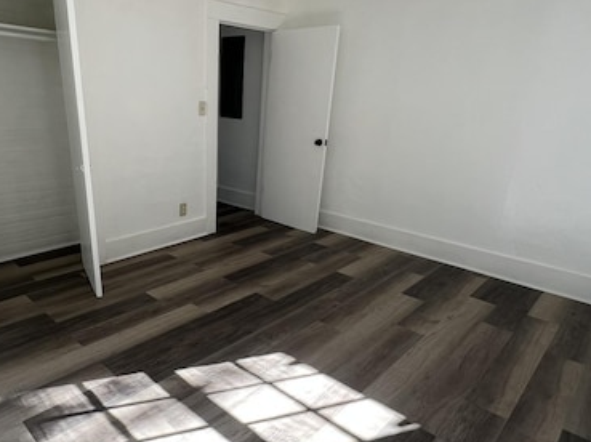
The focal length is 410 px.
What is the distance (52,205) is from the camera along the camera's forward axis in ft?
11.6

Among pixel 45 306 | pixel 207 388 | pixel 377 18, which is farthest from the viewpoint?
pixel 377 18

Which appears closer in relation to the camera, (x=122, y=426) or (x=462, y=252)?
(x=122, y=426)

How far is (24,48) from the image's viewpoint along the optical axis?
10.4 ft

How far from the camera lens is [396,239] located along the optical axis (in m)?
4.32

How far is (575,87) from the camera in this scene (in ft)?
11.0

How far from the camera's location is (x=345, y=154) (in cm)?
451

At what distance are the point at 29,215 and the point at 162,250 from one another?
48.5 inches

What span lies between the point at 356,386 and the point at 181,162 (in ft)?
8.66

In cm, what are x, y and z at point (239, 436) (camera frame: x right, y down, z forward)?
(-26, 99, 177)

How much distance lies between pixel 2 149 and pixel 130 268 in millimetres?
1453

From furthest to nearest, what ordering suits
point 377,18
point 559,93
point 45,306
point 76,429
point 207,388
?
point 377,18
point 559,93
point 45,306
point 207,388
point 76,429

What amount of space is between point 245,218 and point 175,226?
3.88 ft

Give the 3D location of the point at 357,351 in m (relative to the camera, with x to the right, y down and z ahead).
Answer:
(0.36, 0.81, 2.53)

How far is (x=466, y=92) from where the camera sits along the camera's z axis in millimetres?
3787

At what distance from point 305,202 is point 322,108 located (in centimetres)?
99

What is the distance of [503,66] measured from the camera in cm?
360

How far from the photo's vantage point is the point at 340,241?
14.6ft

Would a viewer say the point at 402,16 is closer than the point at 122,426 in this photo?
No

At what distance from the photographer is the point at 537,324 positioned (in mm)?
3063

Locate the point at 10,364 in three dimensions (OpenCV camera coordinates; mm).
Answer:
(-1588, 797, 1999)

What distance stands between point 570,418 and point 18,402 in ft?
8.91

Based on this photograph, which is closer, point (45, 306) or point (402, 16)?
point (45, 306)
